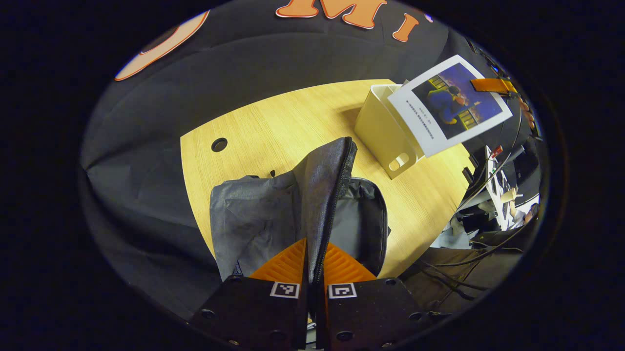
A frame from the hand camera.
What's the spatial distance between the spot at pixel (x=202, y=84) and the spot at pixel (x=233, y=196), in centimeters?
37.4 centimeters
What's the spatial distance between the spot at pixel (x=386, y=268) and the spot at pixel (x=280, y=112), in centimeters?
64.6 centimeters
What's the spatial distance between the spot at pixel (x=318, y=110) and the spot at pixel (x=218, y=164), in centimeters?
39.2 centimeters
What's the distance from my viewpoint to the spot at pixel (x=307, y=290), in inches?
2.6 inches
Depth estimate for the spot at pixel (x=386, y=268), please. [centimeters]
32.8 centimeters
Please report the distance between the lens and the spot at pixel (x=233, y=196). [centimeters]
33.6 centimeters
